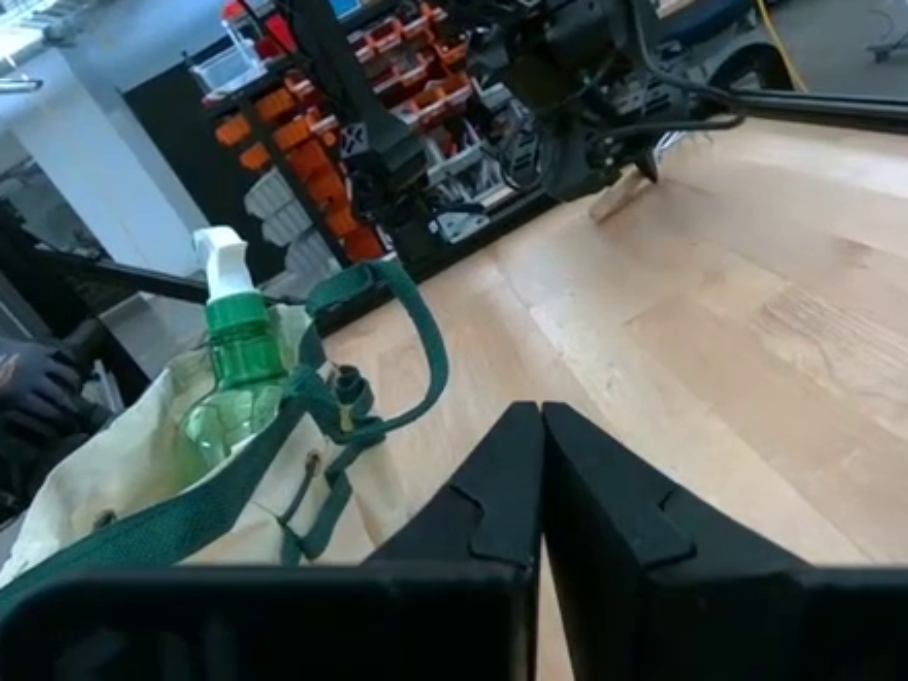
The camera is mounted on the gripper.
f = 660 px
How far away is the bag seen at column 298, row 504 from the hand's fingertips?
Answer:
~16.2 centimeters
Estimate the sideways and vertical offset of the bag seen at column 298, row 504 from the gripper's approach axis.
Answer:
7.4 centimeters left, 9.6 centimeters down
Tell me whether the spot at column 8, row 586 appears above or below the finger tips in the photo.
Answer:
below
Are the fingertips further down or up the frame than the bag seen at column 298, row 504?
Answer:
up
